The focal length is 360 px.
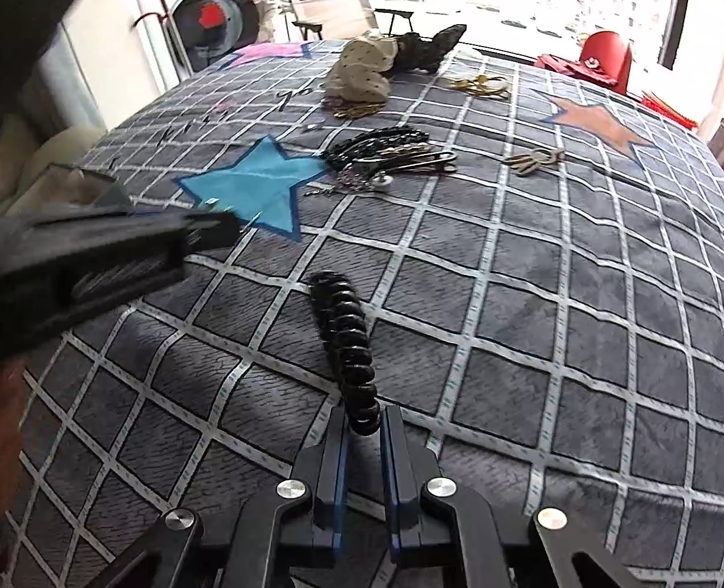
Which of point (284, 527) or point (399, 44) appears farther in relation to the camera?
point (399, 44)

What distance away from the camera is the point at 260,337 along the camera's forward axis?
15.8 cm

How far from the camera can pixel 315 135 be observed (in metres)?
0.26

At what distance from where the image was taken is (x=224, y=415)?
13.7cm

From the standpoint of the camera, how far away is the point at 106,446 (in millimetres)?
128

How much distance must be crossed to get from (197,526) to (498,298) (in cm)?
15.0

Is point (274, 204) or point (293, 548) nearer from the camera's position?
point (293, 548)

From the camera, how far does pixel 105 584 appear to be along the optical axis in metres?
0.04

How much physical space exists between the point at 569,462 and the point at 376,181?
0.18m

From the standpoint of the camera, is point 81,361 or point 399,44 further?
point 399,44

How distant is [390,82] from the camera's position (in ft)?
1.09

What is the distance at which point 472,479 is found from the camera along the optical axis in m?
0.11

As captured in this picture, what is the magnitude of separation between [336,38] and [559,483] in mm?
1796

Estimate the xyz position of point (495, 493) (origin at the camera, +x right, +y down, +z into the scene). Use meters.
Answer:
(0.048, 0.071, 0.109)

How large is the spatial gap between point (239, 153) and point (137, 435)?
0.719 feet

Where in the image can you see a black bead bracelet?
(346, 332)

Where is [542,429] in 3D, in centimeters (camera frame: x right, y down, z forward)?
(7.2, 5.2, 12.4)

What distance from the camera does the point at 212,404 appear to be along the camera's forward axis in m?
0.14
